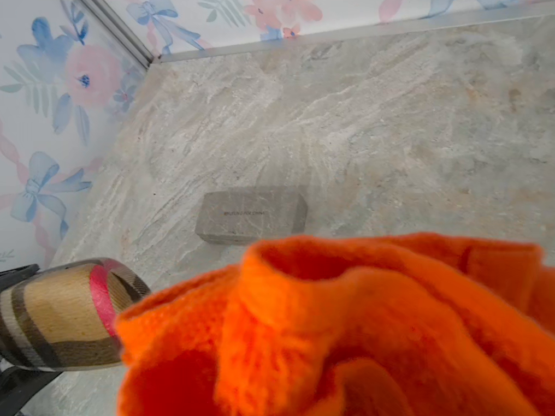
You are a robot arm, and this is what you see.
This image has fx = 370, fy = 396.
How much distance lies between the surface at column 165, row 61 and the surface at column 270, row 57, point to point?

306 millimeters

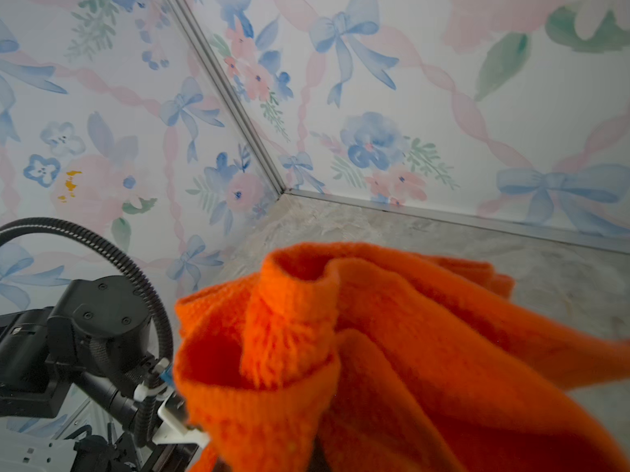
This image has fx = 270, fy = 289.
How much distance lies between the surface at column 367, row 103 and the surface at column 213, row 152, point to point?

460 millimeters

